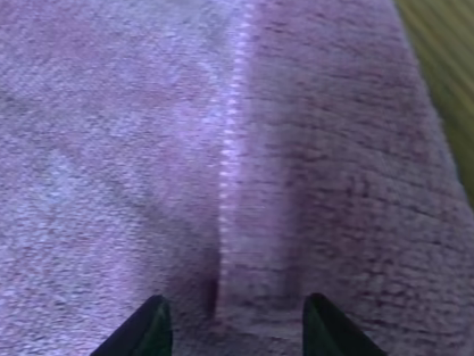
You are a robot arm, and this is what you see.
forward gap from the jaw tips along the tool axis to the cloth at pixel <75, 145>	3 centimetres
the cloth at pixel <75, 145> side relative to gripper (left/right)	left
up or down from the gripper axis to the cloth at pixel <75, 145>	up
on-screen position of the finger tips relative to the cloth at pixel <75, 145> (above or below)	below
